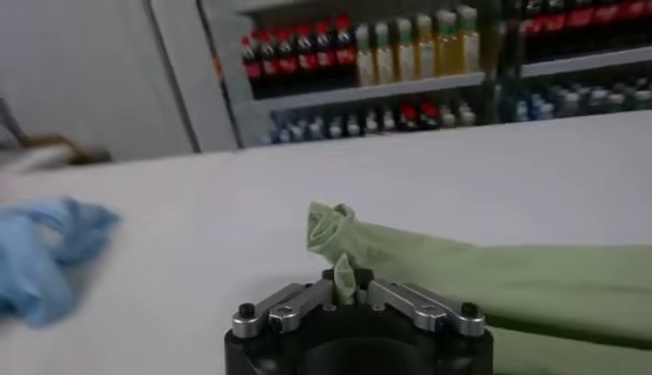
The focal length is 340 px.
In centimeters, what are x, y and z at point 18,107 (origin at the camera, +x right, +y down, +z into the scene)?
(-203.8, -56.5, 221.0)

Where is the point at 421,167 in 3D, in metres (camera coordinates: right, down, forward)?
(0.135, -0.036, 0.479)

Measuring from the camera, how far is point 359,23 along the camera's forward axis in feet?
4.37

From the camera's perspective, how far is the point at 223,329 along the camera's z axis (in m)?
0.29

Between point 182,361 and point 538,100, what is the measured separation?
143.7 cm

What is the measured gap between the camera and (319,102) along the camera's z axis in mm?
1291

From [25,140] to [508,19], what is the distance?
286.1 cm

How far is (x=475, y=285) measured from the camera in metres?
0.27

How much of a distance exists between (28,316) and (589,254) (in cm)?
51.8

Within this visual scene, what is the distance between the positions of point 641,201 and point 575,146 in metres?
0.14

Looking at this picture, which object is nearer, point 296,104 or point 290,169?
point 290,169

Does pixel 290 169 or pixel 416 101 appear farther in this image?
pixel 416 101

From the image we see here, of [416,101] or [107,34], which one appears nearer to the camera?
[416,101]

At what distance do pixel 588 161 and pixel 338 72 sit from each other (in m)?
0.97

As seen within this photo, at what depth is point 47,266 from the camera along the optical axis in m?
0.32

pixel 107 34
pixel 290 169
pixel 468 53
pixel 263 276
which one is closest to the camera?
pixel 263 276

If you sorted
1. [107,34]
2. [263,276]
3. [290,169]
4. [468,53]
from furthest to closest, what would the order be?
1. [107,34]
2. [468,53]
3. [290,169]
4. [263,276]

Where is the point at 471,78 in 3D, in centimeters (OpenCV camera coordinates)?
(50.5, -39.7, 116.6)

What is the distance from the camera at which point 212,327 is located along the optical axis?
0.29 meters

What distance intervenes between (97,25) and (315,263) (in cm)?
222.9

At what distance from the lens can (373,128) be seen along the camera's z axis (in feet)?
4.30

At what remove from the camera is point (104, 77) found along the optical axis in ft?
6.65

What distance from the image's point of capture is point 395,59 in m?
1.23
